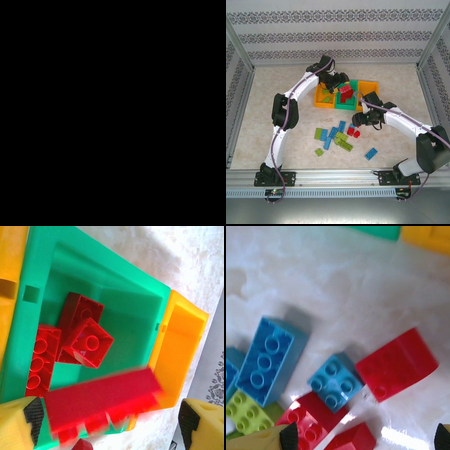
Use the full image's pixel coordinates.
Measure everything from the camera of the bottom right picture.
- In the picture from the camera on the wrist, what's the up/down difference between the tipped red lego near <399, 365> and the gripper's direction line? Tell me briefly.
- Target offset 0.3 inches up.
- Can you confirm the jaws are lined up with the studs-up red lego near <306, 425> to within 1 inch? Write 1 for yes and 0 for no.
- 0
- Which is closer to the end-of-arm tool, the small blue lego near <333, 381> or the lime lego near <244, 412>? Tell me briefly.
- Looks like the small blue lego.
- Operator question: is the tipped red lego near <399, 365> on the right of the gripper? Write 1 for yes and 0 for no.
- 1
